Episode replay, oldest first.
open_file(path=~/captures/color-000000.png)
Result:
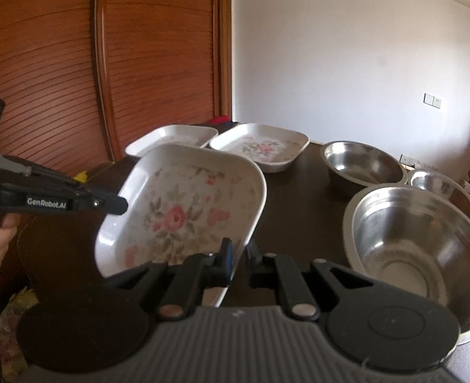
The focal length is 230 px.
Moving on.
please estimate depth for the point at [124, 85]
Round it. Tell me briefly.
That's 72 cm.
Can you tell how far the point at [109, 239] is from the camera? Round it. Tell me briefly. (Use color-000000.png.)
Estimated at 16 cm.
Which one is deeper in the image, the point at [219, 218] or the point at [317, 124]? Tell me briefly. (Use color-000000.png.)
The point at [317, 124] is the farther one.
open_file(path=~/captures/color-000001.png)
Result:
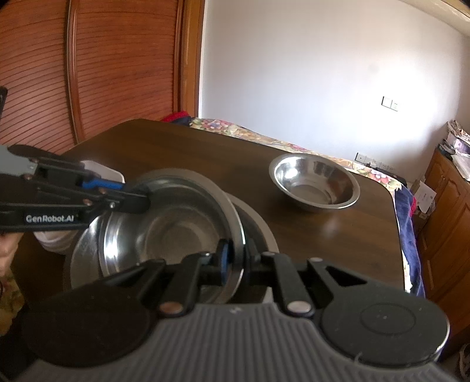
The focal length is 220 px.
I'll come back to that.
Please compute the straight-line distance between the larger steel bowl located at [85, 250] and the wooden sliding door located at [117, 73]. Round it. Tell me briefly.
Roughly 101 cm.
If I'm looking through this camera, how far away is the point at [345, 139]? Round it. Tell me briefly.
The camera is 176 cm from the point at [345, 139].
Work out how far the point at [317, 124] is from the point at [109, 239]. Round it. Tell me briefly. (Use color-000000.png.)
About 204 cm, straight-line.
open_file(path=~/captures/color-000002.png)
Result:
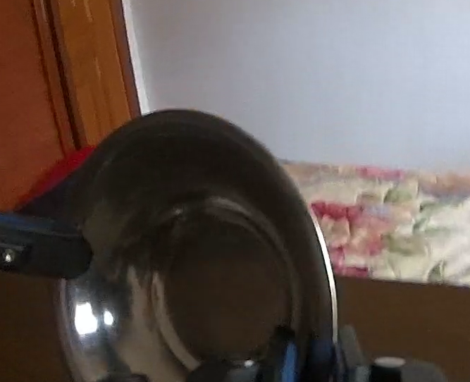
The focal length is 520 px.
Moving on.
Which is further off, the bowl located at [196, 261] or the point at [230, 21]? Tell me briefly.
The point at [230, 21].
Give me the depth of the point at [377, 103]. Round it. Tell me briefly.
Maybe 192 cm.
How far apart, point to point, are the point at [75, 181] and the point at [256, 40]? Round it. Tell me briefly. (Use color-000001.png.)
It's about 209 cm.
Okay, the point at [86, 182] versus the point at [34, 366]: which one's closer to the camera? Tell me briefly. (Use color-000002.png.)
The point at [86, 182] is closer.
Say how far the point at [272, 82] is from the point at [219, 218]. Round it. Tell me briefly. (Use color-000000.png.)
About 210 cm.
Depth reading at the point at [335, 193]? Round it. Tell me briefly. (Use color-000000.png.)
Around 26 cm.
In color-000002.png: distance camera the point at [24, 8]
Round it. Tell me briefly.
Depth: 115 cm.
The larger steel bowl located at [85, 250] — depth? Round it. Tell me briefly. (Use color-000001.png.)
14 cm or so.
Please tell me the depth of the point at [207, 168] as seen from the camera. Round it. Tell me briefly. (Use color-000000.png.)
Looks like 17 cm.
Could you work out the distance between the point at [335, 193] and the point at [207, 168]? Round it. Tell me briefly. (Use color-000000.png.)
18 cm
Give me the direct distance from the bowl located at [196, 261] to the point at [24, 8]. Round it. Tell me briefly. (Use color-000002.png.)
About 119 cm, straight-line.
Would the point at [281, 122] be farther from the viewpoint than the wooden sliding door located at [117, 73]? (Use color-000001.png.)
yes
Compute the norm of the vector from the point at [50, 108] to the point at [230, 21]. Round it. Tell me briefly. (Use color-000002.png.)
It comes to 102 cm.
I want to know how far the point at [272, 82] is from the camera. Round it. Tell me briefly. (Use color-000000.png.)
Maybe 193 cm.
